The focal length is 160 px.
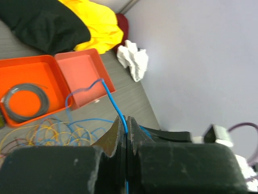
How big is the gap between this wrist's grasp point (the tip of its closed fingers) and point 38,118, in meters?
0.397

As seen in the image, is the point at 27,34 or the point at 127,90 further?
the point at 127,90

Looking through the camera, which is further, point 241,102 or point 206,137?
point 241,102

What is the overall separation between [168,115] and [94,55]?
1.692 ft

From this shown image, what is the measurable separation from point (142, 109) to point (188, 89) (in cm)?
25.5

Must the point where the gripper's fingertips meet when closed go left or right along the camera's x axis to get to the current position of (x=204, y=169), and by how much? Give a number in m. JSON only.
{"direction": "right", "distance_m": 0.018}

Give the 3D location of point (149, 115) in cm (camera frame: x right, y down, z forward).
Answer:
(11.0, 9.7, 85.8)

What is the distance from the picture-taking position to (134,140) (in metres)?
0.082

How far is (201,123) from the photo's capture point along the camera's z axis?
2.576 ft

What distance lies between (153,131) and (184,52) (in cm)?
55.8

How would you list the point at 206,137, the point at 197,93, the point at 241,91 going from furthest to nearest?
the point at 197,93, the point at 241,91, the point at 206,137

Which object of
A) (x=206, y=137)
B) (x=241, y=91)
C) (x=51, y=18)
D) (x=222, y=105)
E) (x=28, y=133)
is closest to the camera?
(x=206, y=137)

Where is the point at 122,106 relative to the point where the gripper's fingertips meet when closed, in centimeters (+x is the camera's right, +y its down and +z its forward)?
(-2.8, 2.2, 59.6)

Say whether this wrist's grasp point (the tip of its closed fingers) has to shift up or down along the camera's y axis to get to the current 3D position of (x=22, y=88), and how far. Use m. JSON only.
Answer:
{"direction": "up", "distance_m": 0.048}

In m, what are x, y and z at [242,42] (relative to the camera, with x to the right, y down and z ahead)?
(0.425, -0.207, 0.588)

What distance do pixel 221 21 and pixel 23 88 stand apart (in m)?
0.749

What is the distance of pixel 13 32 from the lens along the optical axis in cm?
49.8

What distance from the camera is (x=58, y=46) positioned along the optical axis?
0.541 meters

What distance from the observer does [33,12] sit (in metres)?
0.506

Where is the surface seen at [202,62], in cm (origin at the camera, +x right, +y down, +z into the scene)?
(32.4, -15.8, 69.7)

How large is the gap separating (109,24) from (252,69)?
612mm

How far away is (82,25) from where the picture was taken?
0.637 m

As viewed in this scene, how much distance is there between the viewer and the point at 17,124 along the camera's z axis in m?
0.410

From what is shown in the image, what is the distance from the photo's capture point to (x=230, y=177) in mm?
30

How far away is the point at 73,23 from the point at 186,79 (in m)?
0.555

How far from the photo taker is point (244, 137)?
2.242 ft
